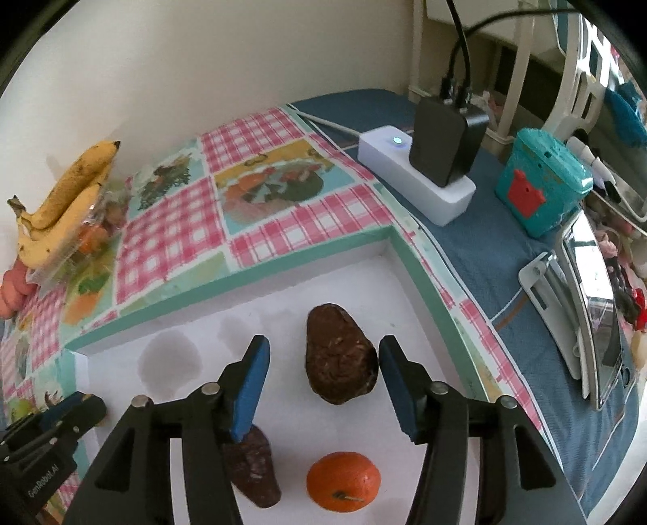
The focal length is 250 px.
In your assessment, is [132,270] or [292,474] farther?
[132,270]

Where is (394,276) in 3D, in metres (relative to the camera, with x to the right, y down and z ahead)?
(0.049, -0.001, 0.164)

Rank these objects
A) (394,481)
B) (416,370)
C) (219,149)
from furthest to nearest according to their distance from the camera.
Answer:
(219,149), (394,481), (416,370)

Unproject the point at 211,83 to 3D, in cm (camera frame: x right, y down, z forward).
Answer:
(-16.1, -28.2, 25.0)

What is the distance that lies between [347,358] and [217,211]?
174mm

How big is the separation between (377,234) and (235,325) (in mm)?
110

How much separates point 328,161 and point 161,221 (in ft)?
0.608

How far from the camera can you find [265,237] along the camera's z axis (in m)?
0.184

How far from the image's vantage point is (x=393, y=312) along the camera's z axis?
154 mm

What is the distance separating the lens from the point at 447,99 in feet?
0.402

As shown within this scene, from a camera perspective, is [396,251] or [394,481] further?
[396,251]

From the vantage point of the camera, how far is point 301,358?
0.145 m

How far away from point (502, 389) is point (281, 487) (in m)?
0.157

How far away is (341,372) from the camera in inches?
4.21

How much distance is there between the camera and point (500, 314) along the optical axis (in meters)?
0.149

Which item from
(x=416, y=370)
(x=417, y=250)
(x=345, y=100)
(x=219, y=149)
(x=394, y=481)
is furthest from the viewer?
(x=345, y=100)

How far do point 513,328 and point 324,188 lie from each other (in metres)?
0.192

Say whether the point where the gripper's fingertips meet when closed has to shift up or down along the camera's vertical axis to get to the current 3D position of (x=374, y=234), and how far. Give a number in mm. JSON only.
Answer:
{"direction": "up", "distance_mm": 64}

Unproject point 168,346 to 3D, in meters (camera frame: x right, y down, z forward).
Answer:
(-0.113, 0.050, 0.151)

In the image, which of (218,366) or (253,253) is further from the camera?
(253,253)

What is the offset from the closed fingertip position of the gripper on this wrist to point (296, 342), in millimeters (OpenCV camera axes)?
(-17, 4, 20)

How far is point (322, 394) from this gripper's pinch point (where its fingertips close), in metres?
0.028

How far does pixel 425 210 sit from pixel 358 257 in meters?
0.082

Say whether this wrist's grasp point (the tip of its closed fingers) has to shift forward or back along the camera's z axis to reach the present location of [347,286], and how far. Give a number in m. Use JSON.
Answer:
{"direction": "forward", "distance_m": 0.034}

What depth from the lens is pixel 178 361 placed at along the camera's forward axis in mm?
146

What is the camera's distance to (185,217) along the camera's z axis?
21.1 centimetres

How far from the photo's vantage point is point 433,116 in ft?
0.438
